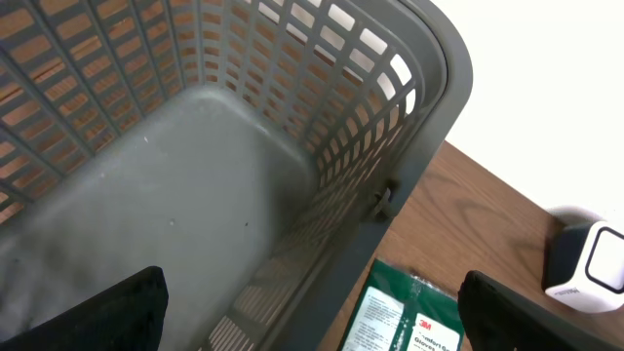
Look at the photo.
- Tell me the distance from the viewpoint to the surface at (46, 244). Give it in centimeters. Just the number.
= 34.8
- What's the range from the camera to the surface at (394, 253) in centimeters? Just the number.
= 46.2
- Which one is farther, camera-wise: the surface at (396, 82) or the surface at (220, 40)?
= surface at (220, 40)
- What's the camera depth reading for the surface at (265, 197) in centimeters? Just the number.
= 43.3
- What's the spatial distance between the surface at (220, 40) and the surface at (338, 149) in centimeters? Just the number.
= 19.6
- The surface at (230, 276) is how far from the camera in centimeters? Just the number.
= 38.6
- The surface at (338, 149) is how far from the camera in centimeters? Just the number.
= 39.4
